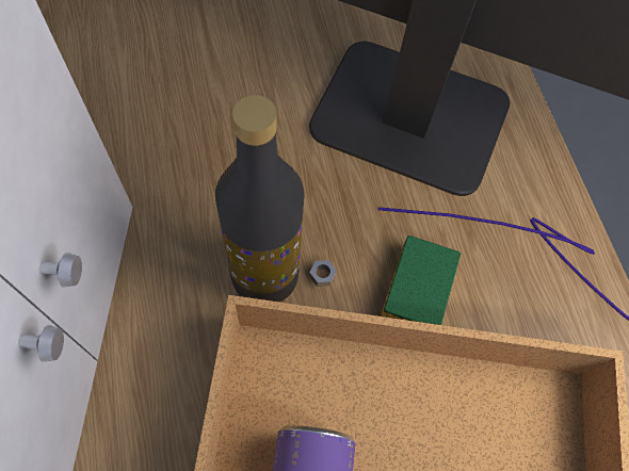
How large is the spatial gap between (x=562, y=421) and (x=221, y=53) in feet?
1.966

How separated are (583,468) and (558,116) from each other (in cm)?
151.4

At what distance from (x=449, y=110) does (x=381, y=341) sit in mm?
317

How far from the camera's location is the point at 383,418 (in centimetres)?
63.7

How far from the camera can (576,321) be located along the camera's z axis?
0.695 m

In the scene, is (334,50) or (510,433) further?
(334,50)

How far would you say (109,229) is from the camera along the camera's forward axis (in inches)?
25.38

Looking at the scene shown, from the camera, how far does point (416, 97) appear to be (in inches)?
28.16

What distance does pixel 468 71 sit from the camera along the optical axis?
833 millimetres

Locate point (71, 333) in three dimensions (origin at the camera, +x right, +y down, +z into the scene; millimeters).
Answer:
(-223, 90, 564)

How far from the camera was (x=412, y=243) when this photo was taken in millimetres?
691

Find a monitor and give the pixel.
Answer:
(523,12)

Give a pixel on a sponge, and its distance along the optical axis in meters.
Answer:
[421, 281], 0.672 meters

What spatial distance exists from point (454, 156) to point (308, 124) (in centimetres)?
18.3

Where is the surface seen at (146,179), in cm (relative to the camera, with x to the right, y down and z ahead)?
(-20.2, -6.7, 74.3)

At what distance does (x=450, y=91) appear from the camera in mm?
806

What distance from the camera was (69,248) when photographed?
21.29 inches

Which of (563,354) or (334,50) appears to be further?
(334,50)
